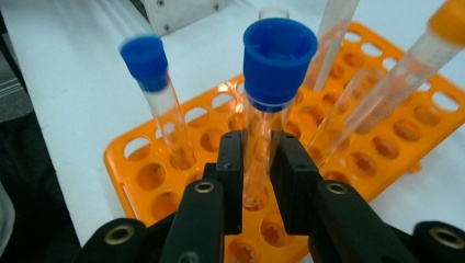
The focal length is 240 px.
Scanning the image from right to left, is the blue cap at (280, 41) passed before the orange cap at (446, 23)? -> no
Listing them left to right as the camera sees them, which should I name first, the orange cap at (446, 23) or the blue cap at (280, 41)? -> the blue cap
